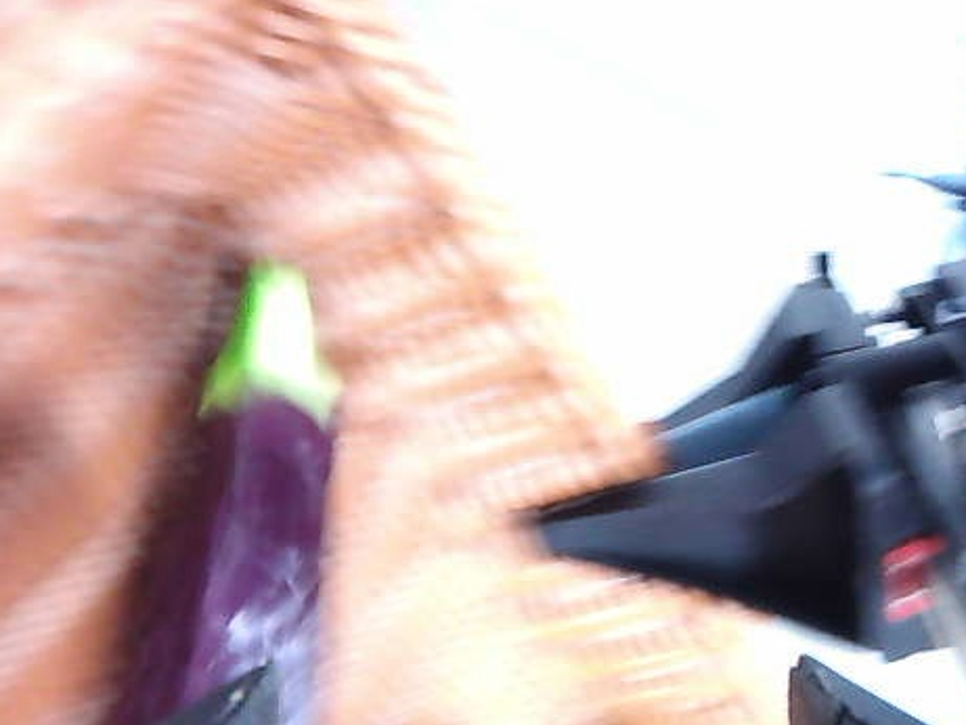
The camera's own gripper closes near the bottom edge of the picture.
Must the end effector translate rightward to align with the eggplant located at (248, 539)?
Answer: no
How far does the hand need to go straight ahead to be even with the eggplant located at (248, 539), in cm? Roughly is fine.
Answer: 6 cm
